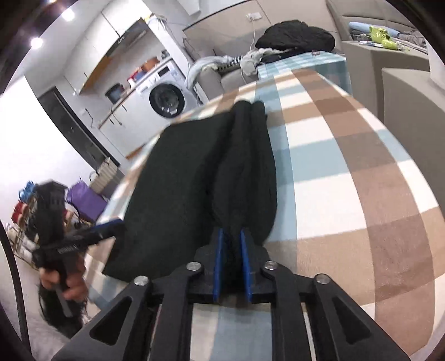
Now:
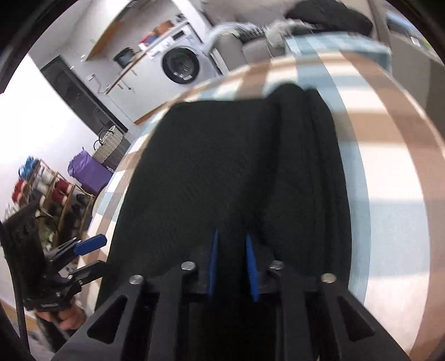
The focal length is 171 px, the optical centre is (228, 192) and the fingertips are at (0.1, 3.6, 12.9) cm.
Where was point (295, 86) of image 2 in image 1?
[245, 101]
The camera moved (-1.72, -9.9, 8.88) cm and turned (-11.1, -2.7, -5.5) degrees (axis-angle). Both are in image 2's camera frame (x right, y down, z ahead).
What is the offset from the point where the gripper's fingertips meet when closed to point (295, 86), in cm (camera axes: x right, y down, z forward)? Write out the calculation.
Same point in image 1: (245, 101)
Lens distortion: too large to triangulate
Estimated depth ≈ 18.9 cm
Right of the camera ≈ 9.1 cm
Down from the camera ≈ -14.6 cm
From the fingertips = (right, down, depth) - fingertips = (9.1, -14.6, 18.9) - (0.1, 3.6, 12.9) = (9.0, -18.2, 6.0) cm
Between the fingers? no
